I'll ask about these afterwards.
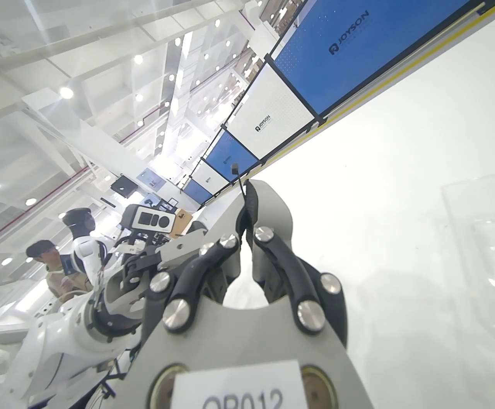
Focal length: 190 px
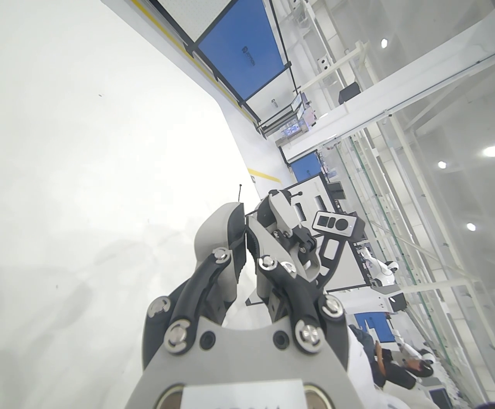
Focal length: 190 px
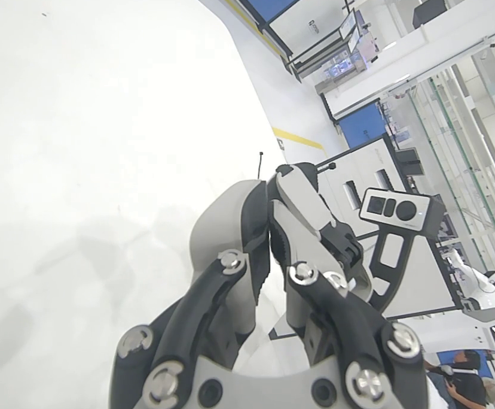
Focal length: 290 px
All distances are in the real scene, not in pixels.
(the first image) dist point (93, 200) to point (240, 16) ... 8.94 m.
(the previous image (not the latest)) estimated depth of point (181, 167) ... 0.31 m.
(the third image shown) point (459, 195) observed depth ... 4.06 m.
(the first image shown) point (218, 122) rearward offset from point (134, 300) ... 6.99 m.
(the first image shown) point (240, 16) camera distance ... 6.91 m.
